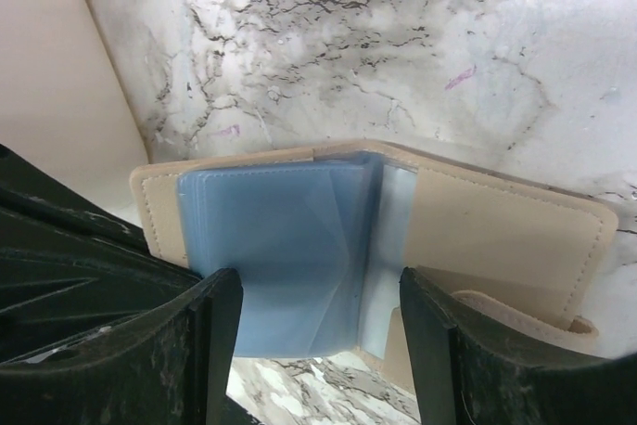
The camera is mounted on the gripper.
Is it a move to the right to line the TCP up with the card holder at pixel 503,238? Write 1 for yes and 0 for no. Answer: 1
